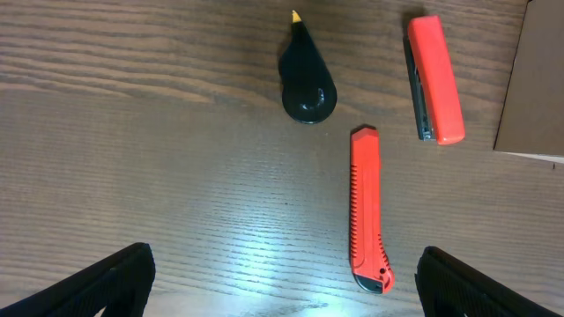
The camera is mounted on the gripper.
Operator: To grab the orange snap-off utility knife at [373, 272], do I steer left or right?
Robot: Right for the orange snap-off utility knife at [373, 272].
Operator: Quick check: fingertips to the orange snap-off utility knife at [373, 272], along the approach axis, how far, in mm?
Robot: 113 mm ahead.
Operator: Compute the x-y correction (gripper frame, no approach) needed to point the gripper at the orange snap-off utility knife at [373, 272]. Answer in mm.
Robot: Go 80 mm to the right and 130 mm down.
